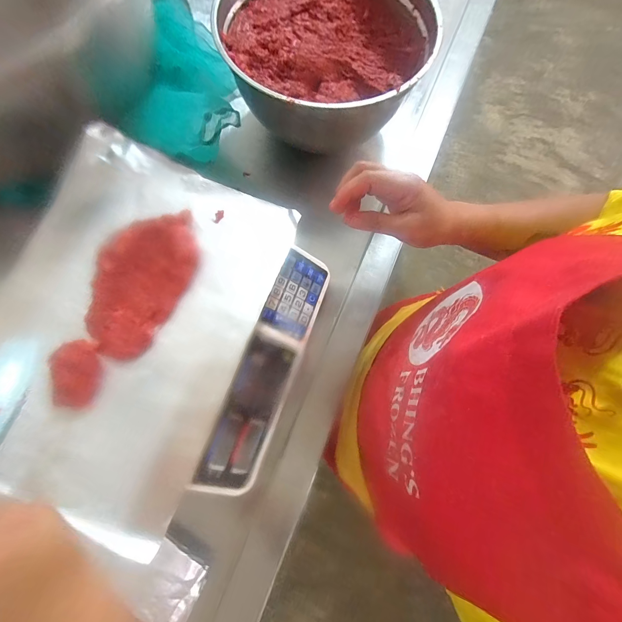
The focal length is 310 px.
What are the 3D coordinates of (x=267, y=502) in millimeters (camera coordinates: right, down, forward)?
(-71, 315, 509)

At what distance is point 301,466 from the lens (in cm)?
57.7

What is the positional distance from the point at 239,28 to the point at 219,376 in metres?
0.49

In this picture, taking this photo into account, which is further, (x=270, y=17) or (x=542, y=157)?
(x=542, y=157)

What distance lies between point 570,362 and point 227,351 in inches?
12.22

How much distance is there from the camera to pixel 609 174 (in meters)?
1.52

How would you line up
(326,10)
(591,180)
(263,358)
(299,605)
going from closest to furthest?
1. (263,358)
2. (299,605)
3. (326,10)
4. (591,180)

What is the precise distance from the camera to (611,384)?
161 mm

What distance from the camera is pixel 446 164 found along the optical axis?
1508 mm

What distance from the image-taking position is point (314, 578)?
1.506 feet

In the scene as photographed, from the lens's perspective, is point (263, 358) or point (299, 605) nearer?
point (263, 358)

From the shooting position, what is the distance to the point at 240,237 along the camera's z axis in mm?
408

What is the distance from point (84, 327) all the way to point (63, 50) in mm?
381

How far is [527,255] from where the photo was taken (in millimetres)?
242

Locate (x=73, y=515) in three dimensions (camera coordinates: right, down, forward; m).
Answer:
(-0.228, 0.197, 0.298)

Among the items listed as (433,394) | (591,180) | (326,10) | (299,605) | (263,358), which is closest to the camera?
(433,394)

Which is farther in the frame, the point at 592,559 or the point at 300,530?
the point at 300,530

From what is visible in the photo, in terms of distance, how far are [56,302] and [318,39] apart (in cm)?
51.9

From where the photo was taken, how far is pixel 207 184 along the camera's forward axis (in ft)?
1.37

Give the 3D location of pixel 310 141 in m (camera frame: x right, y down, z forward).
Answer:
(-0.002, -0.277, 0.508)

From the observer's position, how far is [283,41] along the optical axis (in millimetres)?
451

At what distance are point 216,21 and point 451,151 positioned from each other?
4.702 feet

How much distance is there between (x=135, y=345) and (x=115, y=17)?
17.06 inches
